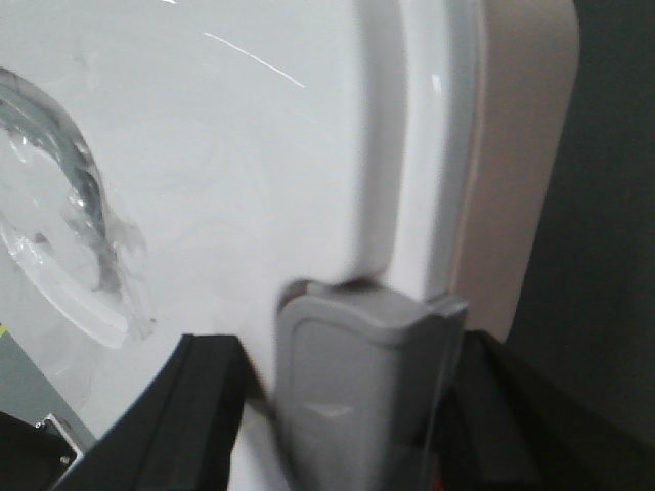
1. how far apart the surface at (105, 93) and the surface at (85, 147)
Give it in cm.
Approximately 2.2 centimetres.
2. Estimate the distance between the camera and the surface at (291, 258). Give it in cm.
Approximately 9.1 centimetres.
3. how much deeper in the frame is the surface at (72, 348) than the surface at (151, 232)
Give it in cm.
Approximately 8.1 centimetres.
